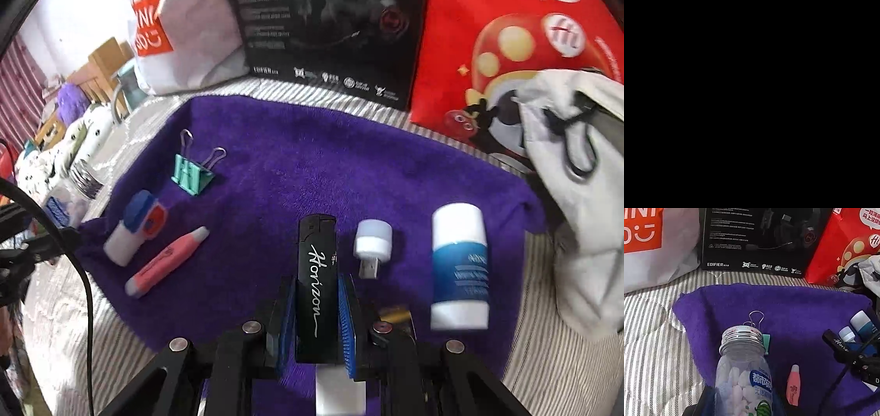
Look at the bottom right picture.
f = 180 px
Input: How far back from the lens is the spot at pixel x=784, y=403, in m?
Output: about 0.086 m
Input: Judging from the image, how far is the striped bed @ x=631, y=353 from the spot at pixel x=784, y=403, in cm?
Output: about 19.9 cm
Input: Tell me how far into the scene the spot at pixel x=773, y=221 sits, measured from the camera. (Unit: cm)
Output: about 26.6 cm
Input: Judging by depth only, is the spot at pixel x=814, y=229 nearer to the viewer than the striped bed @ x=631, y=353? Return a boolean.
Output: false
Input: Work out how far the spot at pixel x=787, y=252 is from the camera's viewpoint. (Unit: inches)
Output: about 12.4 in
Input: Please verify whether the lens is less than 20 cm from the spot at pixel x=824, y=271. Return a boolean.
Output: false
